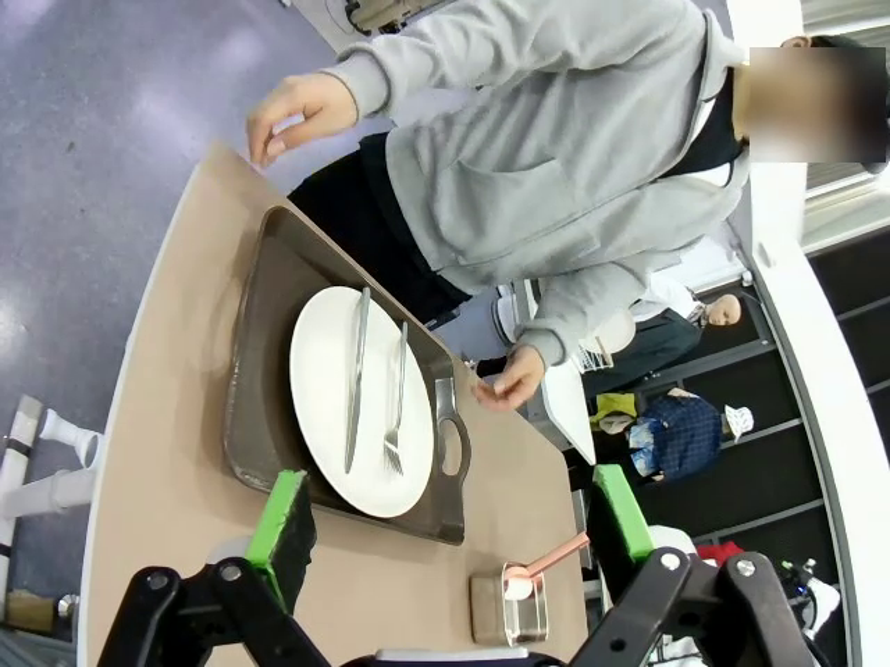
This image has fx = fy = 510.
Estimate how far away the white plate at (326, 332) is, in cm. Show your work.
Physical size ~ 25.0 cm
Edge pixels: (333, 288), (390, 516)
Size in pixels = sqrt((390 - 333)**2 + (516 - 288)**2) = 235 px
Depth = focal length * physical size / size in pixels = 510 * 25.0 / 235 = 54.3 cm
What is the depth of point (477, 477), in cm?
78.5
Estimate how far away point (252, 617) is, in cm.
8.3
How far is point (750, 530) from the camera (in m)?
3.463
